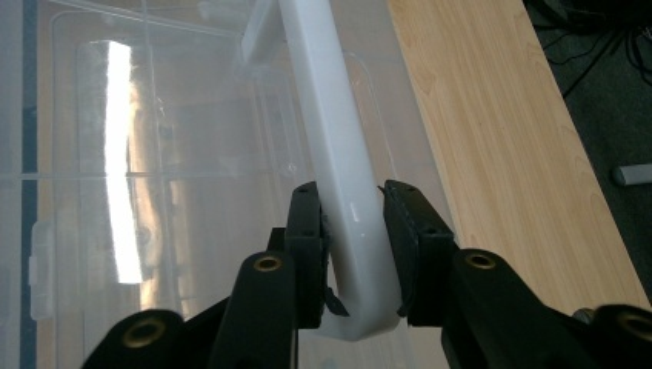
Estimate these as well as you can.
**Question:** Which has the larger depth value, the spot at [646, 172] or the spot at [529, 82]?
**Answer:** spot at [646, 172]

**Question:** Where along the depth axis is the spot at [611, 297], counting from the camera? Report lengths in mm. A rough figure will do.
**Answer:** 365

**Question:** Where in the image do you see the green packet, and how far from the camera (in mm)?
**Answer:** Not in this picture

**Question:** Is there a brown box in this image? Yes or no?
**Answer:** No

